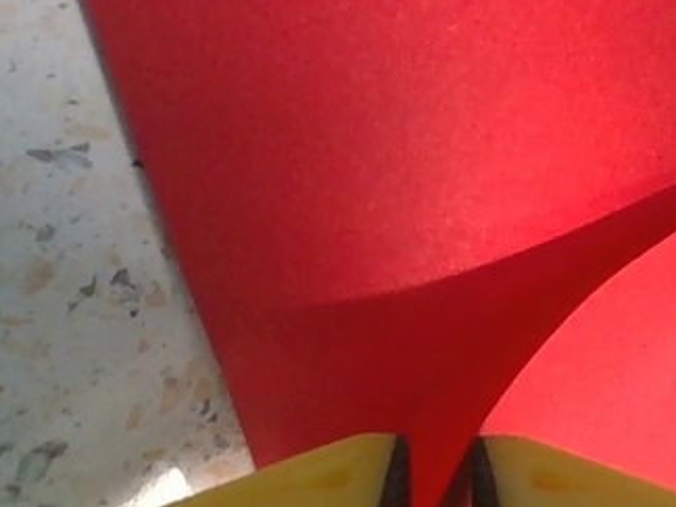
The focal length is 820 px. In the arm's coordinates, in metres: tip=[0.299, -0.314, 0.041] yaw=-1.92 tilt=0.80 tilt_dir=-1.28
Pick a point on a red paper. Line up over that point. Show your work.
Red paper: pixel (430, 53)
Where the gripper would land: (317, 412)
Error right in the picture ~ 0.019 m
Error up in the picture ~ 0.052 m
Picture right, in the arm's axes = (cos(yaw), sin(yaw)) = (cos(-1.92), sin(-1.92)) = (-0.342, -0.940)
Picture up, in the arm's axes = (-sin(yaw), cos(yaw)) = (0.940, -0.342)
Move = error right * picture right + error up * picture up = 0.019 * (-0.342, -0.940) + 0.052 * (0.940, -0.342) = (0.042, -0.036) m
New position = tip + move = (0.299, -0.314) + (0.042, -0.036) = (0.341, -0.350) m
Distance to move = sqrt(0.042**2 + (-0.036)**2) = 0.055 m
Already lined up (within 0.02 m)? 0.055 >= 0.02, so no
